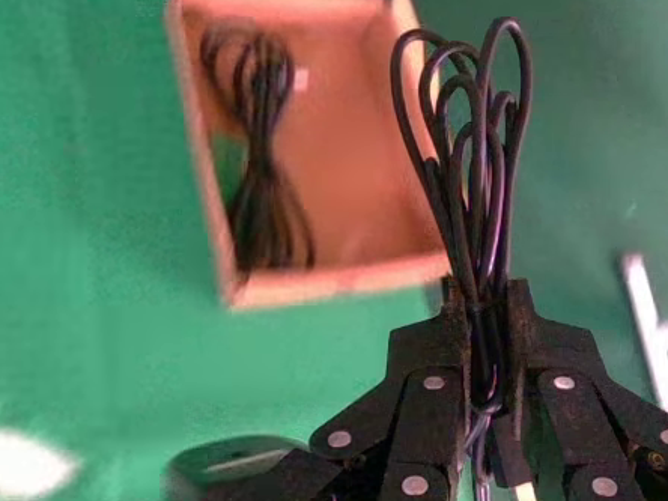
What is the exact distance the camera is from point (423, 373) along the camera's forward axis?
116 millimetres

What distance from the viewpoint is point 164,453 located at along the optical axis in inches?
16.98

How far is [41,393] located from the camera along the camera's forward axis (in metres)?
0.42

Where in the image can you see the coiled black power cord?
(256, 145)

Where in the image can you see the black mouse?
(227, 470)

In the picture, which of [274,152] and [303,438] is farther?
[274,152]

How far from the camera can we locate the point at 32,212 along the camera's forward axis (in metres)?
0.45

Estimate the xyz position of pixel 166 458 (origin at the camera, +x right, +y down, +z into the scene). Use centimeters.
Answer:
(-10.4, 13.2, 43.0)

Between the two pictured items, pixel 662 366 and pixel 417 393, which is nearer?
pixel 417 393

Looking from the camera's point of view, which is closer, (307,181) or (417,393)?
(417,393)

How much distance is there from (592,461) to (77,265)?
1.365 feet

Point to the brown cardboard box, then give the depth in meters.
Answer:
(193, 133), 0.521 meters

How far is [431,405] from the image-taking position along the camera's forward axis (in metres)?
0.11

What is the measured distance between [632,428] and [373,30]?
0.56m

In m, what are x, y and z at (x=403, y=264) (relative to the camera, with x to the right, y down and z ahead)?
(0.055, 0.011, 0.502)

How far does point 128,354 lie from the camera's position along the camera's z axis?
444 millimetres

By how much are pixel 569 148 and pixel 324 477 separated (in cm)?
200.5

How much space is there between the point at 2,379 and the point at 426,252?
31.9 cm

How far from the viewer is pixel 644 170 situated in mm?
2077

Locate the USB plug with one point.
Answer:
(524, 486)

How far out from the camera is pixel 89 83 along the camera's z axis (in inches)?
19.75
